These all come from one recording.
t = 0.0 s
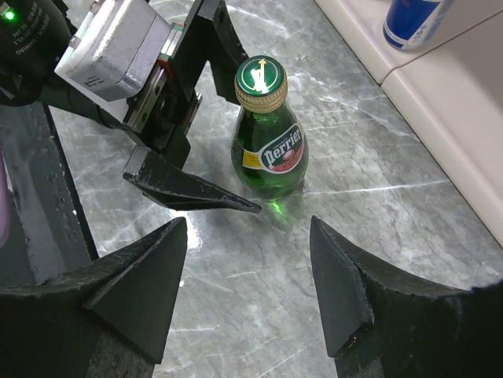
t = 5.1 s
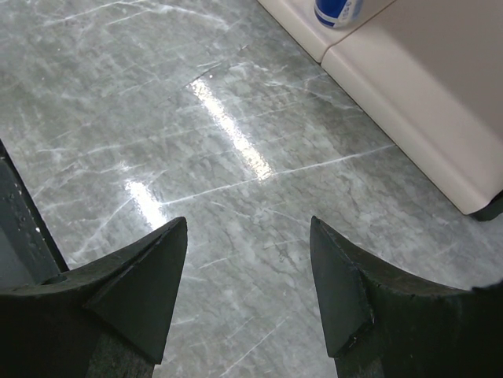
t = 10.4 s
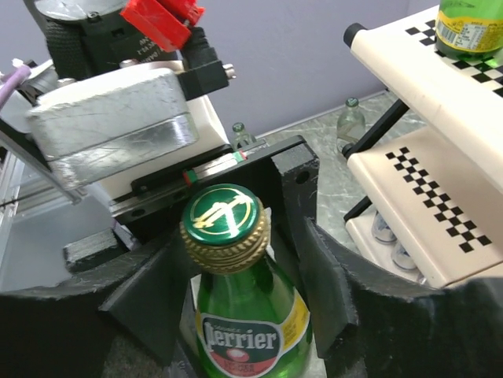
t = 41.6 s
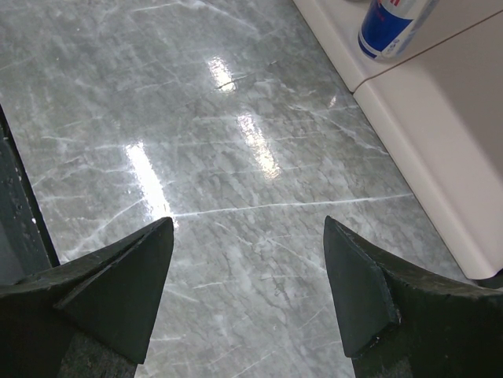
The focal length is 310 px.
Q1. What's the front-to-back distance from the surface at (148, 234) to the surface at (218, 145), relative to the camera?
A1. 229 mm behind.

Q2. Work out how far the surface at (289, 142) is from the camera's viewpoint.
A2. About 346 mm from the camera.

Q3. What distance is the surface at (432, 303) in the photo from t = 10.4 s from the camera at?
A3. It's roughly 41 mm from the lens.

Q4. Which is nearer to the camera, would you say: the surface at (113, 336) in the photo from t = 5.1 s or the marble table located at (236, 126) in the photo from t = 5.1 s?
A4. The closer one is the surface at (113, 336) in the photo from t = 5.1 s.

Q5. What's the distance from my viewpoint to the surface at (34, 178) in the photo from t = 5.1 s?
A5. 362 mm or so.

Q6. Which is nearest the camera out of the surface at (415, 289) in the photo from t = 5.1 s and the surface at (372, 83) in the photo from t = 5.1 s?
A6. The surface at (415, 289) in the photo from t = 5.1 s is closer.

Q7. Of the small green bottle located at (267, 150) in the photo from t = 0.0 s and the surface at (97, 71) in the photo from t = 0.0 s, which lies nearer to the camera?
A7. The surface at (97, 71) in the photo from t = 0.0 s is closer.

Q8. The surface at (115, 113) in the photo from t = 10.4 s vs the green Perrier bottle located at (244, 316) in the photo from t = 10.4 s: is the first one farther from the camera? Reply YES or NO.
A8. NO

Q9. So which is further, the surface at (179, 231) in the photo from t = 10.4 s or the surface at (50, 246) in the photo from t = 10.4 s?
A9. The surface at (50, 246) in the photo from t = 10.4 s is more distant.

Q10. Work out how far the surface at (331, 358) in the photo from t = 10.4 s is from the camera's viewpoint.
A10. Close to 88 mm.

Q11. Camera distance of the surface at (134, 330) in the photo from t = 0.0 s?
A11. Roughly 88 mm from the viewpoint.

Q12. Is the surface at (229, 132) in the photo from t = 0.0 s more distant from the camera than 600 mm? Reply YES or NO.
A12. NO

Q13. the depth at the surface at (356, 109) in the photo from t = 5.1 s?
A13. The surface at (356, 109) in the photo from t = 5.1 s sits about 356 mm away.

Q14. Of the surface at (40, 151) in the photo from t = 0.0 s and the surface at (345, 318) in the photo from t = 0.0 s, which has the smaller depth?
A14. The closer one is the surface at (345, 318) in the photo from t = 0.0 s.

